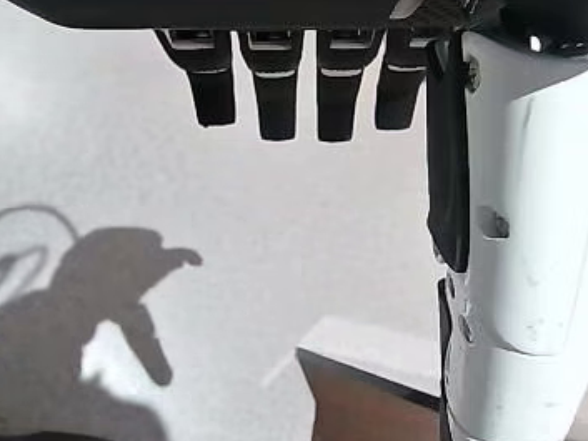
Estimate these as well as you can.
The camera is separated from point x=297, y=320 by 63.5cm.
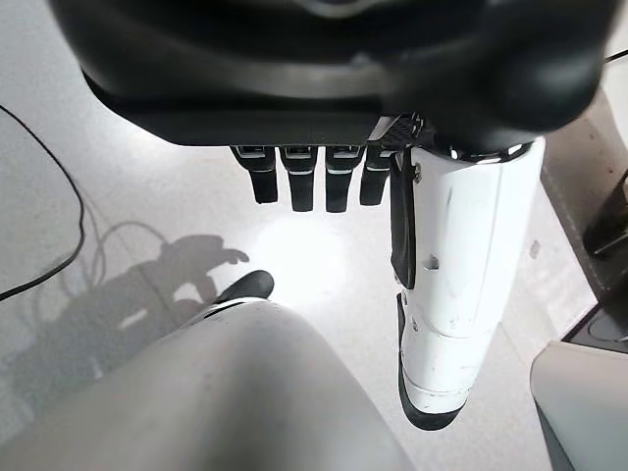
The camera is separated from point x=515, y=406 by 82.6cm.
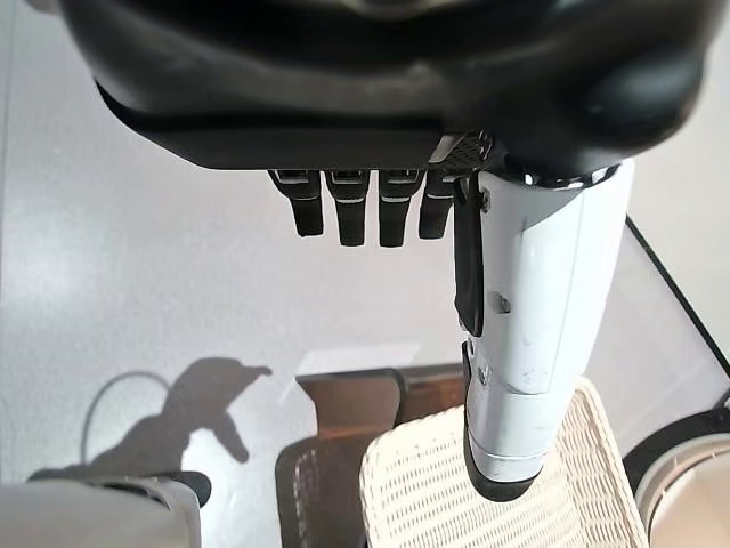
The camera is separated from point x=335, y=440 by 67.6cm.
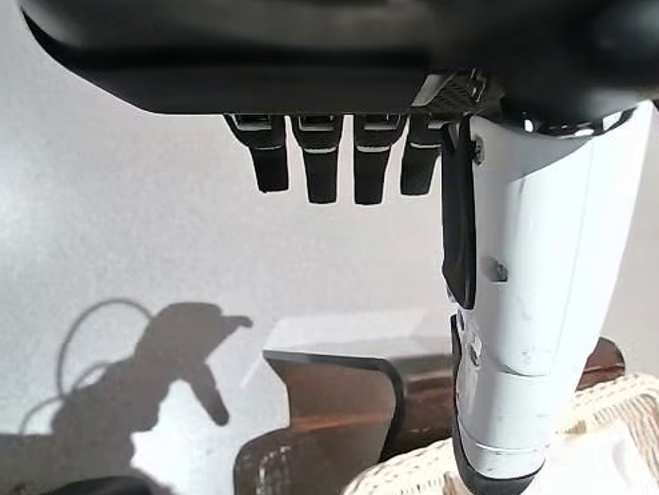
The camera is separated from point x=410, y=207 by 87.2cm.
